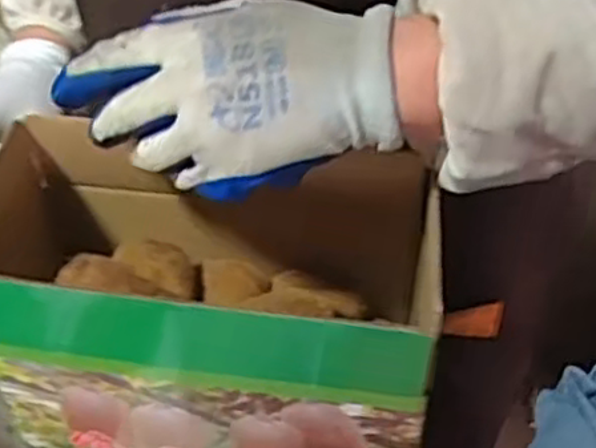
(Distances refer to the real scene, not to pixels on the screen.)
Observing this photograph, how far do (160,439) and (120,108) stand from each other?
20.9 cm

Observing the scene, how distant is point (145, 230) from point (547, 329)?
0.858m

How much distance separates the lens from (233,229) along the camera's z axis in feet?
1.765

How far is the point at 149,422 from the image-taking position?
1.637 ft

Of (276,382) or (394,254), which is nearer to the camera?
(276,382)

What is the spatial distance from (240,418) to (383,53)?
0.704ft

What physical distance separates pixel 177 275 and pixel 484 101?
218 mm

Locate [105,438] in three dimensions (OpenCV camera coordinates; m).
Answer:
(-0.114, 0.127, 0.520)

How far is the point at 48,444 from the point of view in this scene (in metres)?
0.536

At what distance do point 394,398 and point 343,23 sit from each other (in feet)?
0.619

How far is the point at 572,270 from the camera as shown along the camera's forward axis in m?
1.215

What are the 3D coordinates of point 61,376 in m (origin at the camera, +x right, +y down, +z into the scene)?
(-0.129, 0.084, 0.478)

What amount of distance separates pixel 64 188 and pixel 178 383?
157 millimetres

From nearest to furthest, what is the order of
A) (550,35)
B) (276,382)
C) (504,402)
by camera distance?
(550,35) → (276,382) → (504,402)

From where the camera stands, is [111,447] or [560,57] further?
[111,447]

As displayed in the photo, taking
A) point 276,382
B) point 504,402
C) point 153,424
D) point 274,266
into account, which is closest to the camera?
point 276,382

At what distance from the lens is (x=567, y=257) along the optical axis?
1.202 m

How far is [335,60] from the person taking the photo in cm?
39.4

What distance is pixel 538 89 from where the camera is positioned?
382 mm

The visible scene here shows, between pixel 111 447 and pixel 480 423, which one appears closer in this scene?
pixel 111 447

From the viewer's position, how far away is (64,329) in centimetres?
43.5

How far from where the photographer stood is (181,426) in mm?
496

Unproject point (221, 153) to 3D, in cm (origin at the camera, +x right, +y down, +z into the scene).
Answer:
(-3.5, -3.2, 39.2)
